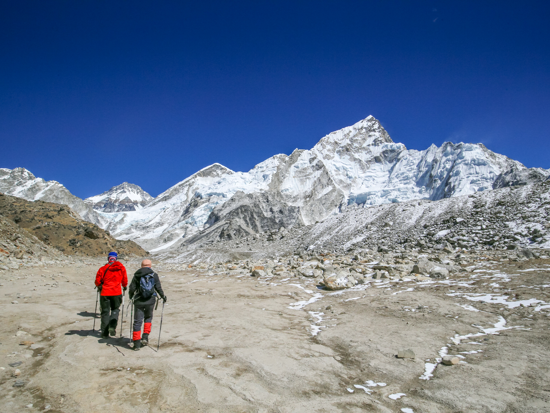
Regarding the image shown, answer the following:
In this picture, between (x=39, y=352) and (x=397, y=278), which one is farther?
(x=397, y=278)

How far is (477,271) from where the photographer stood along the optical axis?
1408 centimetres

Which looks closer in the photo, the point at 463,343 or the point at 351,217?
the point at 463,343

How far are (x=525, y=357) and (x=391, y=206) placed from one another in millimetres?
36076

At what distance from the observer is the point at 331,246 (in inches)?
1306

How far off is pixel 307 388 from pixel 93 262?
3661 centimetres

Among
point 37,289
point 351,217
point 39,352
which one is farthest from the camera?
point 351,217

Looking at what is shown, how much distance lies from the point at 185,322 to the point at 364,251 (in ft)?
67.7

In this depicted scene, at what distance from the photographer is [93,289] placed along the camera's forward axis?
13.0 metres

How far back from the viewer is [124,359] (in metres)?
5.23

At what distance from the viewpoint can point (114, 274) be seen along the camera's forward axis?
7.16 m

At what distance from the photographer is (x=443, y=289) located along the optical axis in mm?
11313

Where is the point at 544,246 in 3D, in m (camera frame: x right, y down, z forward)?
(18.28, 2.74, 19.34)

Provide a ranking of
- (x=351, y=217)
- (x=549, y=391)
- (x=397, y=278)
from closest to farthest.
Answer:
(x=549, y=391) < (x=397, y=278) < (x=351, y=217)

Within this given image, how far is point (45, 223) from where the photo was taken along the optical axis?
4128 centimetres

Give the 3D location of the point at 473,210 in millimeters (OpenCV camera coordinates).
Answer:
(20346, 497, 29463)

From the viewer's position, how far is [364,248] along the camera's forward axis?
92.5ft

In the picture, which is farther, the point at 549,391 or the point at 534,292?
the point at 534,292

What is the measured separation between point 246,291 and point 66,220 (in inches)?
1705

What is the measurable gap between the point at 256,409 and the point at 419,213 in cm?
3506

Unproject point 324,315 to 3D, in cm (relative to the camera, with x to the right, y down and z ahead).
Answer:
(155, 340, 904)

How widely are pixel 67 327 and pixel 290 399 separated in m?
5.83

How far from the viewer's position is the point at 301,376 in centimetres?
480
